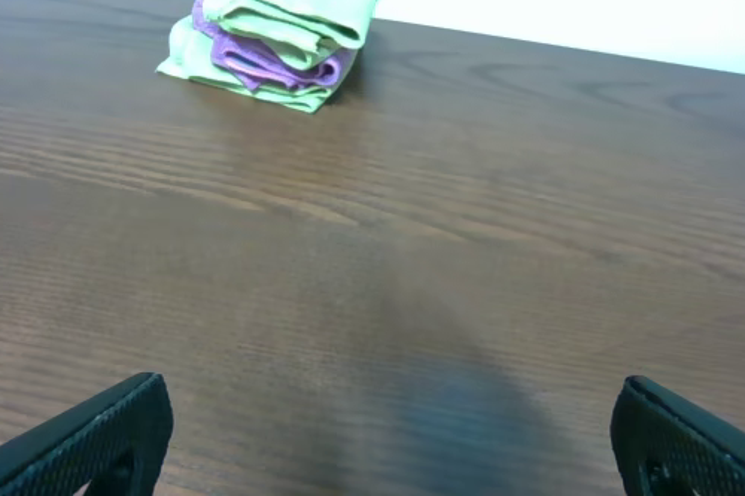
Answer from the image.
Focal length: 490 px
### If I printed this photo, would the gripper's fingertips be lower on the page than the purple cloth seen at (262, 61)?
yes

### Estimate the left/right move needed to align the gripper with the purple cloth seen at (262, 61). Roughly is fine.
left 4 inches

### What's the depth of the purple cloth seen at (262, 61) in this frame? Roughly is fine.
15 inches

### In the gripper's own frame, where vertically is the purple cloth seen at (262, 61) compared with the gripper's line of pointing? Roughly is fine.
up 1 inch

